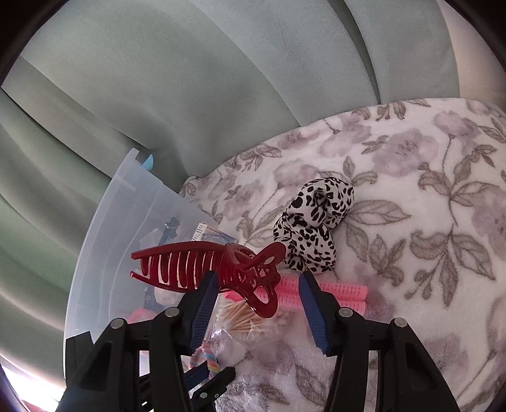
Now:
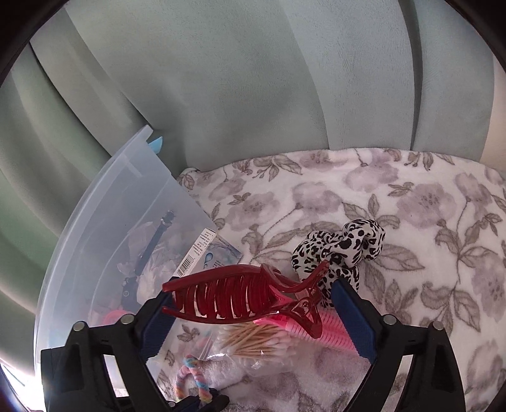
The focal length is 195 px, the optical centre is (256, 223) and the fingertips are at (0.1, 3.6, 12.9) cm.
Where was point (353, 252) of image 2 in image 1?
[308, 209]
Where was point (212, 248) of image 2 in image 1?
[206, 237]
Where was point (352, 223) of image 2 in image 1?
[306, 183]
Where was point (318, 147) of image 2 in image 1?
[290, 128]
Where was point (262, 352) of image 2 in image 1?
[253, 324]
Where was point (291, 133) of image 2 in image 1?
[263, 123]
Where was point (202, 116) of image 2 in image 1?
[182, 129]
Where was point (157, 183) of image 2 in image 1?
[152, 193]
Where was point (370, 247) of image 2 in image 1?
[331, 202]
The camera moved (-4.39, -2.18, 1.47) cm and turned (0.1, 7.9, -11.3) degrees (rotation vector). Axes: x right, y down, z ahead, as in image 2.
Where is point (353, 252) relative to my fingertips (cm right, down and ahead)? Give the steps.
In image 1: (308, 209)
Lens distortion: too large to triangulate
Estimated depth ≈ 11.1 cm
Right of the camera ≈ 6.1 cm
Down from the camera ≈ 1.9 cm
Offset = (right, down, depth) - fingertips = (6.1, 1.9, 11.1) - (0.1, 3.6, 12.9) = (6.0, -1.7, -1.8) cm
Between the fingers? no
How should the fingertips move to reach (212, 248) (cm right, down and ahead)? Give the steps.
In image 1: (206, 237)
Lens distortion: small
Corrected for the turn = (206, 237) rotated by (-0.1, -7.9, 11.3) degrees = (174, 225)
Parallax in x = 174 - 212 = -38 px
Pixels from centre = 174 - 256 = -82 px
Depth = (focal length × move right - pixels from centre × move ahead) / parallax = (195 × (-4.39) - (-82) × 1.47) / (-38) = (-856.05 - (-120.54)) / (-38) = -735.51 / (-38) = 19.4 cm
Right of the camera = (x - centre x) × depth / focal length = (212 - 256) × 19.4 / 195 = -4.4 cm
Down from the camera = (y - centre y) × depth / focal length = (248 - 223) × 19.4 / 195 = 2.5 cm
Offset = (right, down, depth) - fingertips = (-4.4, 2.5, 19.4) - (0.1, 3.6, 12.9) = (-4.5, -1.1, 6.5) cm
Between the fingers? no
